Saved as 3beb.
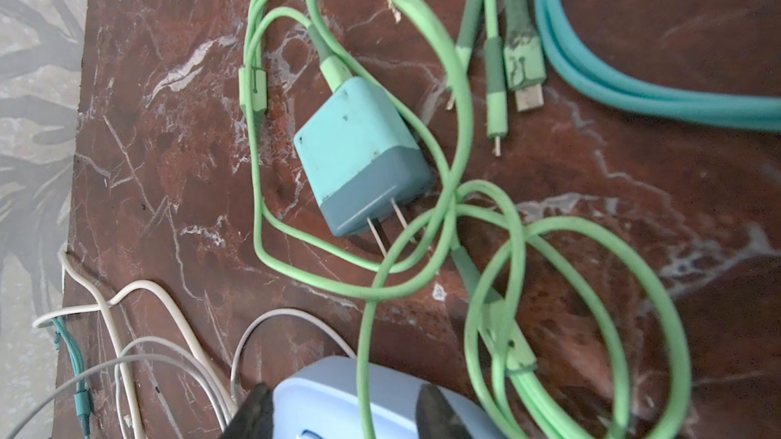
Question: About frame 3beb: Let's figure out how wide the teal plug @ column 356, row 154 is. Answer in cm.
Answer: 4.4

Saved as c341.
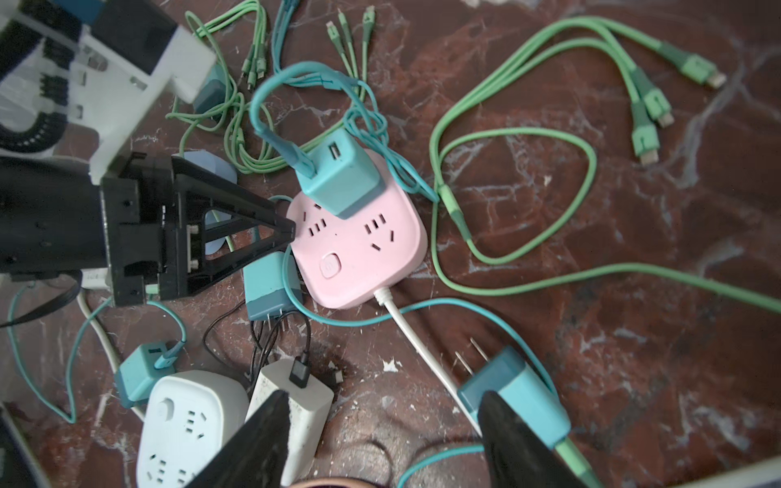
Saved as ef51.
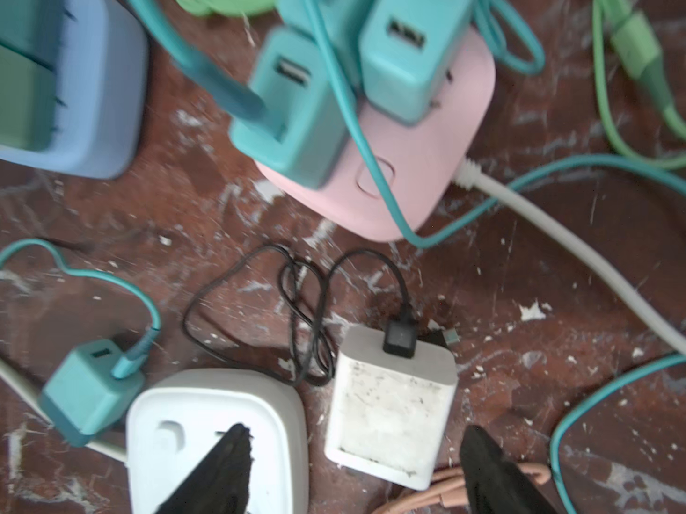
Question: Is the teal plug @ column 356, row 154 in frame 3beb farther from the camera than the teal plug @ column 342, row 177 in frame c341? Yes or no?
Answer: no

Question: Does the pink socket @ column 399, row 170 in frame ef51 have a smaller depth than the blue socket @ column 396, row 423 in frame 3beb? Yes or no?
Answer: no

